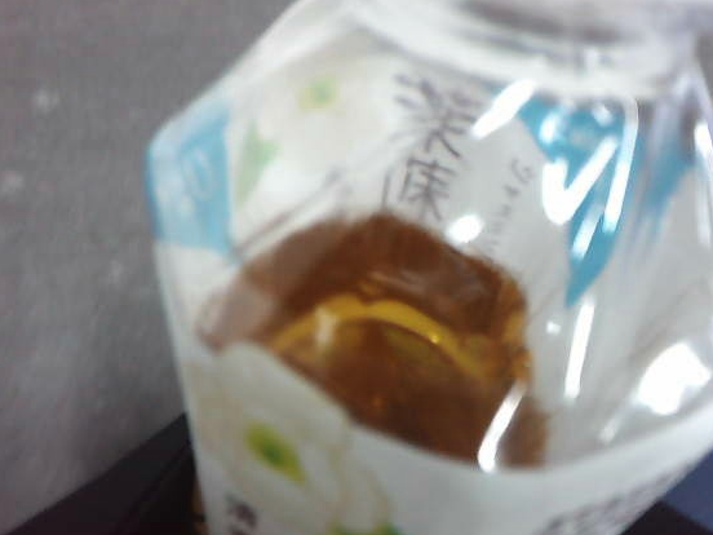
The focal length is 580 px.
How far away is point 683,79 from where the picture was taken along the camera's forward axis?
1.529 ft

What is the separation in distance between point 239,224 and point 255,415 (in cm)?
16.8

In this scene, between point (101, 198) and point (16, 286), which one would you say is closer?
point (16, 286)

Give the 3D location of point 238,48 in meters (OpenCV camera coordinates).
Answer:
(-0.083, -0.155, 0.414)

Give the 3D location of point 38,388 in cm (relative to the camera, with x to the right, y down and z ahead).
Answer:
(-12.4, 4.7, 22.9)

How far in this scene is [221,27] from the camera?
0.43 meters

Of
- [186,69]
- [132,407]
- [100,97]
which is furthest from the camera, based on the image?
[186,69]

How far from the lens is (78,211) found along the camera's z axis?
0.962ft

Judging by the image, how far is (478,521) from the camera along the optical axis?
0.306 ft

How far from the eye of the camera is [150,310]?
0.26 m

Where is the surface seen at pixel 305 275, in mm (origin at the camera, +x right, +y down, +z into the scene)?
(-25, 4, 292)

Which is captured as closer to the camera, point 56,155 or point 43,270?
point 43,270

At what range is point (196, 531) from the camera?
100 mm

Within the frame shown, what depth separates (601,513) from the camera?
0.08 meters

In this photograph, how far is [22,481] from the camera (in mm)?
207

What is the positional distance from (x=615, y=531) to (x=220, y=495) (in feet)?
0.19

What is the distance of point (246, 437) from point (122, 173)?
24.7cm

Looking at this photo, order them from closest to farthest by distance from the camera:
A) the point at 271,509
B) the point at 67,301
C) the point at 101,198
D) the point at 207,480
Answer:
the point at 271,509 < the point at 207,480 < the point at 67,301 < the point at 101,198

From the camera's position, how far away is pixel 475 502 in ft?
0.32

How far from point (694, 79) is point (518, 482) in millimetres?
476

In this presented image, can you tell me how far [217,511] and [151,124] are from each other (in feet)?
0.96

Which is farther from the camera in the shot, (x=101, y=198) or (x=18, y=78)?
(x=18, y=78)

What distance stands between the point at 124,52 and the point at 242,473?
37.3 centimetres
